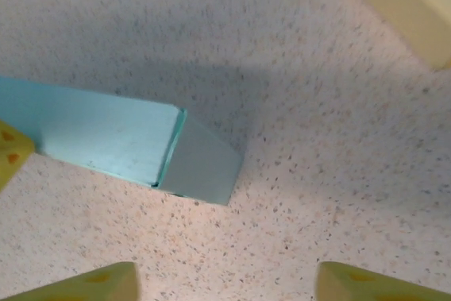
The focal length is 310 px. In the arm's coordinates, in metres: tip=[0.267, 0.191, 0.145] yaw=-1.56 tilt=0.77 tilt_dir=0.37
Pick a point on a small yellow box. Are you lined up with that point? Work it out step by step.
Small yellow box: at (429, 3)
Spot straight below the gripper: (290, 255)
Gap right in the picture ≈ 0.096 m
Gap up in the picture ≈ 0.143 m
Picture right, in the arm's axes = (cos(yaw), sin(yaw)) = (cos(-1.56), sin(-1.56)) = (0.011, -1.000)
Picture up, in the arm's axes = (-sin(yaw), cos(yaw)) = (1.000, 0.011)
Move = gap right × picture right + gap up × picture up = 0.096 × (0.011, -1.000) + 0.143 × (1.000, 0.011) = (0.144, -0.094) m
Goal = tip + move = (0.267, 0.191) + (0.144, -0.094) = (0.411, 0.097) m
Distance to move = √(0.144² + (-0.094)²) = 0.172 m
Lined up (within 0.02 m)? 0.172 ≥ 0.02, so no
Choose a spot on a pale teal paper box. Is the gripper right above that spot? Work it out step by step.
Pale teal paper box: at (146, 143)
Spot straight below the gripper: (290, 255)
Gap right in the picture ≈ -0.051 m
Gap up in the picture ≈ 0.058 m
Picture right, in the arm's axes = (cos(yaw), sin(yaw)) = (cos(-1.56), sin(-1.56)) = (0.011, -1.000)
Picture up, in the arm's axes = (-sin(yaw), cos(yaw)) = (1.000, 0.011)
Move = gap right × picture right + gap up × picture up = -0.051 × (0.011, -1.000) + 0.058 × (1.000, 0.011) = (0.057, 0.052) m
Goal = tip + move = (0.267, 0.191) + (0.057, 0.052) = (0.324, 0.243) m
Distance to move = √(0.057² + 0.052²) = 0.077 m
Lined up (within 0.02 m)? 0.077 ≥ 0.02, so no
